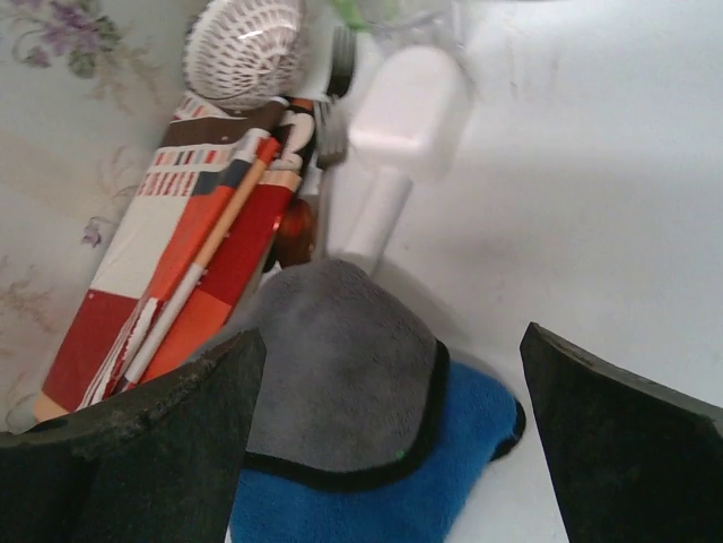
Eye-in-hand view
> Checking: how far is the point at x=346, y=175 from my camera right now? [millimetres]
336 mm.
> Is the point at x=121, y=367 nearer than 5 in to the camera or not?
No.
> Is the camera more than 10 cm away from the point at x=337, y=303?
Yes.
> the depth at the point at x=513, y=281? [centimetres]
26.3 cm.
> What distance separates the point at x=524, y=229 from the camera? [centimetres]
27.1 cm.
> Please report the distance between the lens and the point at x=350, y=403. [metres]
0.231 m.
